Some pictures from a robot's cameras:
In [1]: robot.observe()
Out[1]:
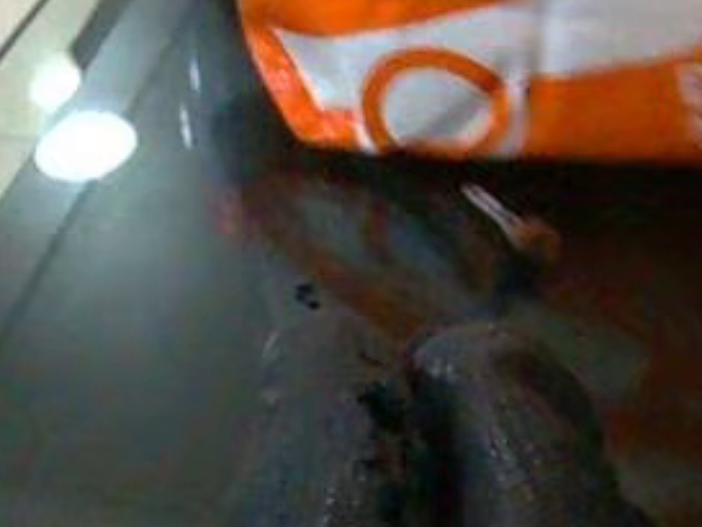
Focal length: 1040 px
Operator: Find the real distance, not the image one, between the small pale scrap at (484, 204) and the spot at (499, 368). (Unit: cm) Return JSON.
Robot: {"value_cm": 31.6}
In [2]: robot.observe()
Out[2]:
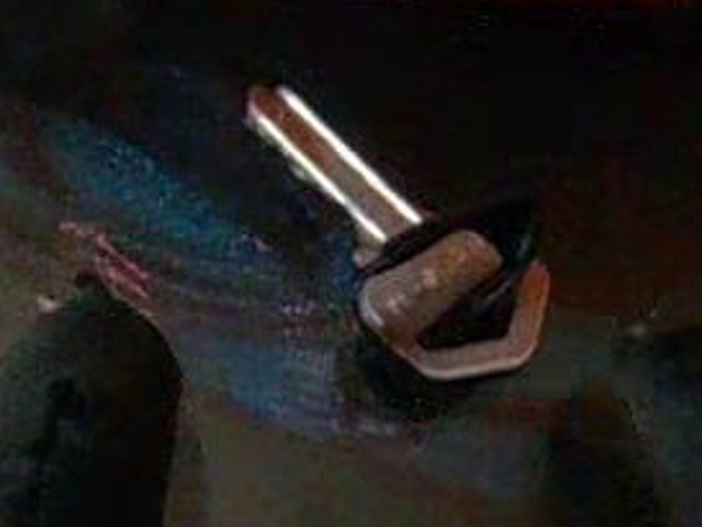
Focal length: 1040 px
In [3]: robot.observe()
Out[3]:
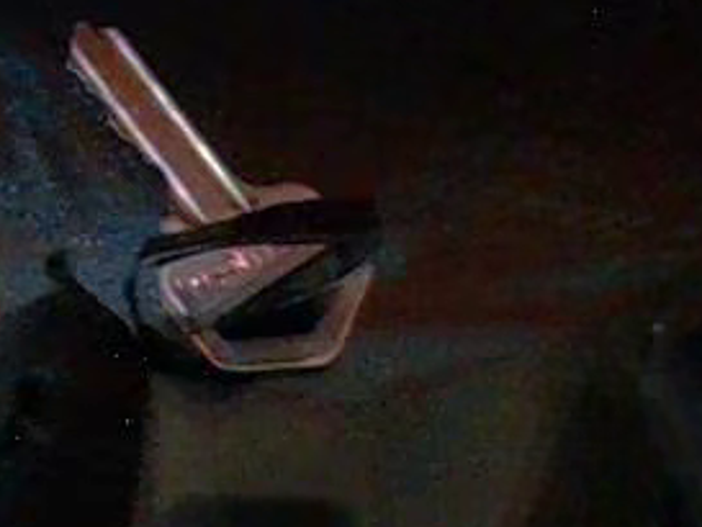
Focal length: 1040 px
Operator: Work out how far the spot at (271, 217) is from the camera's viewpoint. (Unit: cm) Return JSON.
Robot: {"value_cm": 10.8}
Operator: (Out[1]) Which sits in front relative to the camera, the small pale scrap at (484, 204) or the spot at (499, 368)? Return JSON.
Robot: {"value": "spot at (499, 368)"}
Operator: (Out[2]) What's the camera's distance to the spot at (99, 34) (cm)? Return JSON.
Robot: {"value_cm": 14.0}
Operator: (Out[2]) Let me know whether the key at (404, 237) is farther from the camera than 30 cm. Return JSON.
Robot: {"value": false}
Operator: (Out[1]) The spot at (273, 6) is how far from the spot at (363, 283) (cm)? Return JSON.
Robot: {"value_cm": 10.7}
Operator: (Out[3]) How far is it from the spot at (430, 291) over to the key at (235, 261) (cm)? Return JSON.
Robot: {"value_cm": 2.2}
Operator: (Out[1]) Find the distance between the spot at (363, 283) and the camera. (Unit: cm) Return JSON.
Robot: {"value_cm": 36.8}
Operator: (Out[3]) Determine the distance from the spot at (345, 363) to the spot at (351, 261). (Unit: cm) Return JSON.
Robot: {"value_cm": 1.2}
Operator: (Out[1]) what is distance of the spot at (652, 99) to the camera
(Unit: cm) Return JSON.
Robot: {"value_cm": 35.1}
